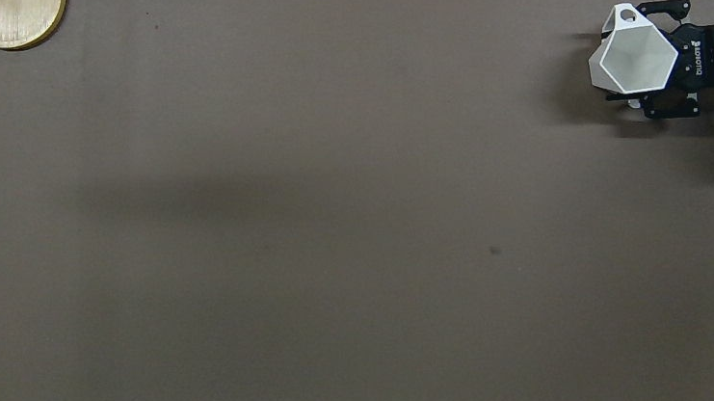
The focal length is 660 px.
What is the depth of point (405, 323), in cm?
83.0
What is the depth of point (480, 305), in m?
0.833
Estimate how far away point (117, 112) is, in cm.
84.8
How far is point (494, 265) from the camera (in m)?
0.836
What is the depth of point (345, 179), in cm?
84.5
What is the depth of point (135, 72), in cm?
85.2
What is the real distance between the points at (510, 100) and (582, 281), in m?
0.248
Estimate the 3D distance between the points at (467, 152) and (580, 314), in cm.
24.9
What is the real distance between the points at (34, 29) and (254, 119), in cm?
30.5
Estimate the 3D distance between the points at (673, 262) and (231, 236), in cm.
56.5
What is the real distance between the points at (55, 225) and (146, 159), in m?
0.138
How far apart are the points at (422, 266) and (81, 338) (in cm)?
43.4
